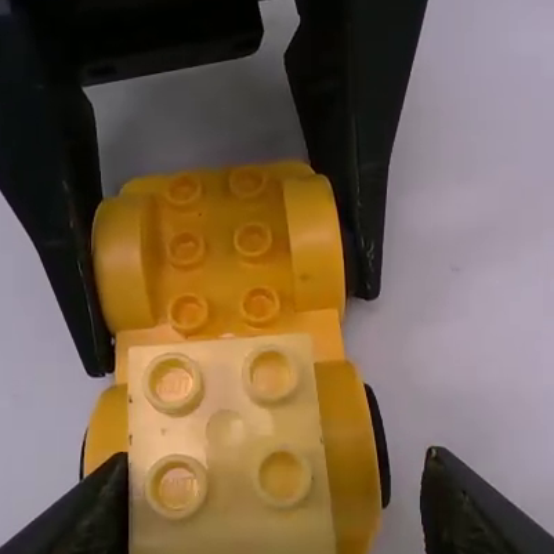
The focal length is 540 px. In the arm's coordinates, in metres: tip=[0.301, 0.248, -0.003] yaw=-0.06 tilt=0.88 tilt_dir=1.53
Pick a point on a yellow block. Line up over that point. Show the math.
Yellow block: pixel (230, 482)
Where the gripper would land: (283, 479)
Error right in the picture ~ -0.009 m
Error up in the picture ~ -0.002 m
Picture right, in the arm's axes = (cos(yaw), sin(yaw)) = (cos(-0.06), sin(-0.06)) = (0.998, -0.060)
Picture up, in the arm's axes = (-sin(yaw), cos(yaw)) = (0.060, 0.998)
Move = error right * picture right + error up * picture up = -0.009 * (0.998, -0.060) + (-0.002) * (0.060, 0.998) = (-0.009, -0.001) m
New position = tip + move = (0.301, 0.248) + (-0.009, -0.001) = (0.292, 0.247) m
Distance to move = sqrt((-0.009)**2 + (-0.001)**2) = 0.009 m
Lined up already (within 0.02 m)? 0.009 < 0.02, so yes
